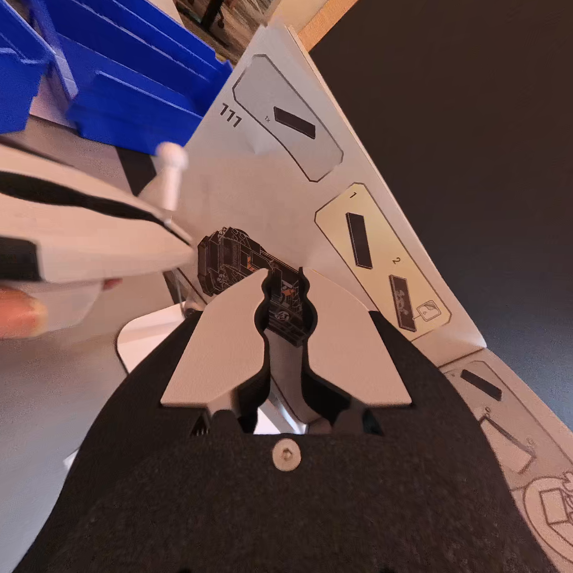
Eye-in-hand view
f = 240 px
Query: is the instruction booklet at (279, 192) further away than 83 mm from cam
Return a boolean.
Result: true
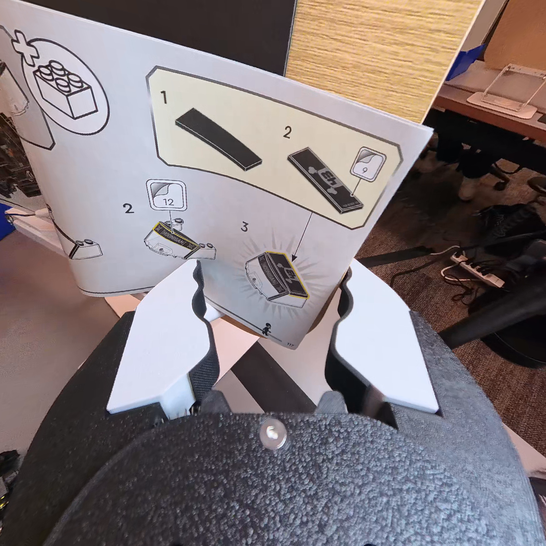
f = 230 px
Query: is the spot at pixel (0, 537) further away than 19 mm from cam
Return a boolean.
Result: true
